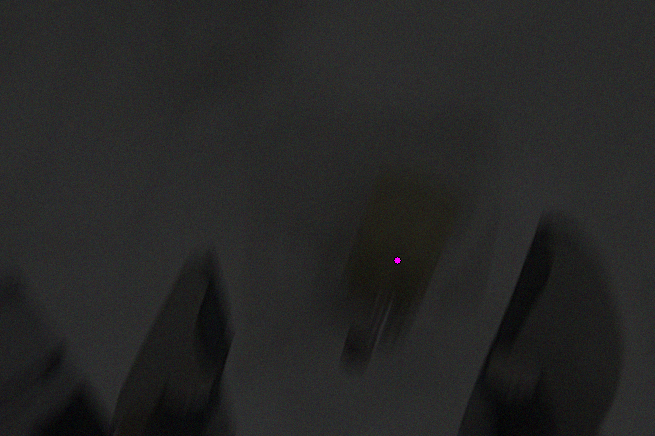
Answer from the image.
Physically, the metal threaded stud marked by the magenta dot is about 6cm in length.
